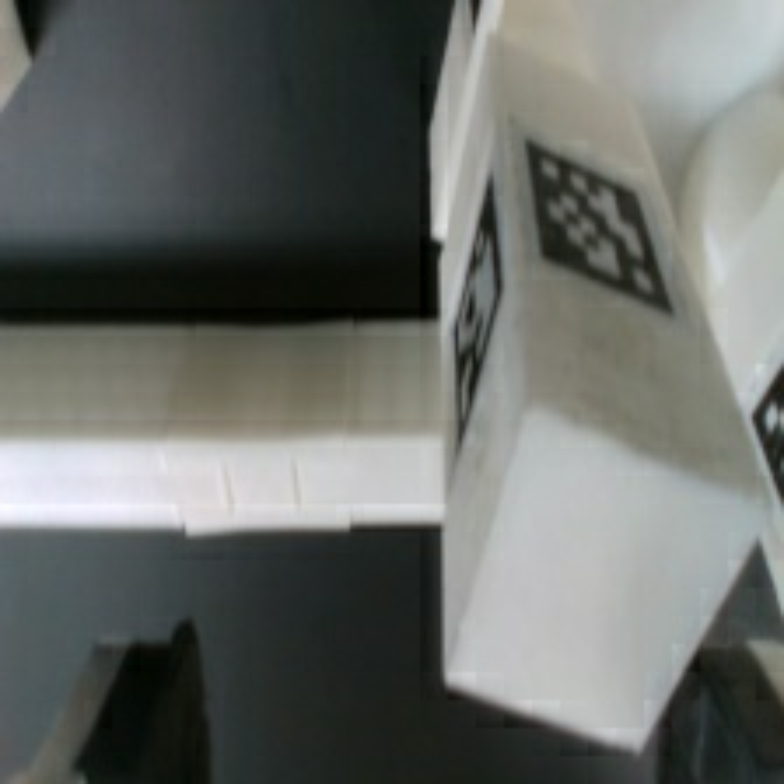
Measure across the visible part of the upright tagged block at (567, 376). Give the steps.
Real size: about 4.1 cm
Opposite edges: (442, 376), (726, 376)
Size in pixels = 726 - 442 = 284 px
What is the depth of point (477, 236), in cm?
9.4
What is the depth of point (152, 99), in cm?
15.0
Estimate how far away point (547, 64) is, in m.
0.109
